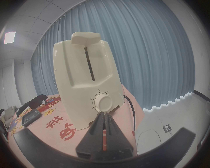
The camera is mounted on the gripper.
Figure out the depth difference between the surface at 128,101 and the closer dial seen at 102,102
[m] Return JSON.
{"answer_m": 0.08}
What's the range from the camera to the surface at 150,65 in m? Return JSON.
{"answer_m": 0.64}
Estimate how far from the lens the surface at 139,117 is. [m] Return JSON.
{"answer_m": 0.25}
What's the camera's distance to the surface at 76,61 in m? Return JSON.
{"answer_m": 0.08}
Can you tell how far the surface at 129,80 is from the camera in m? Return JSON.
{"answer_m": 0.84}
Camera distance of the surface at 140,96 in m? Return JSON.
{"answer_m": 0.87}
